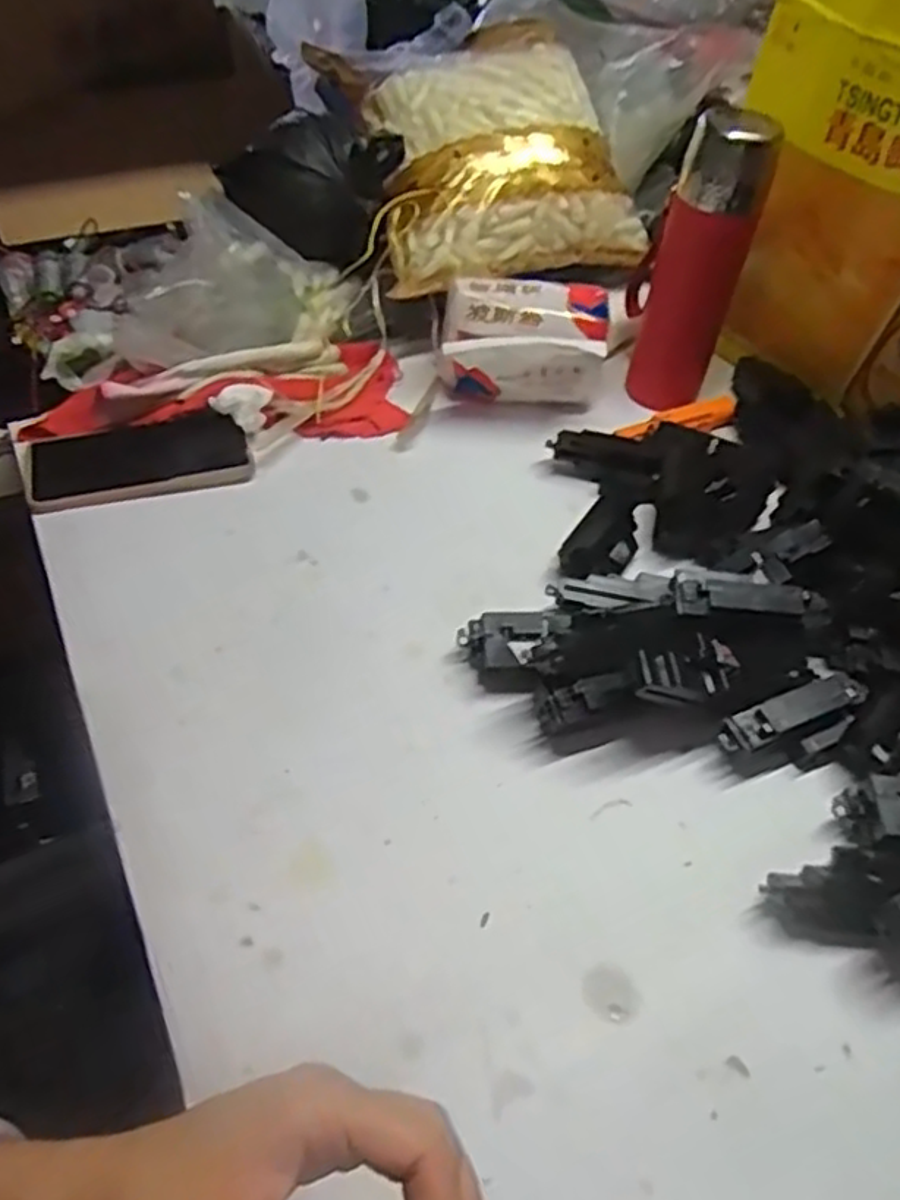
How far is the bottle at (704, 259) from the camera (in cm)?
72.5
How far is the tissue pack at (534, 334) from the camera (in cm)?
74.1
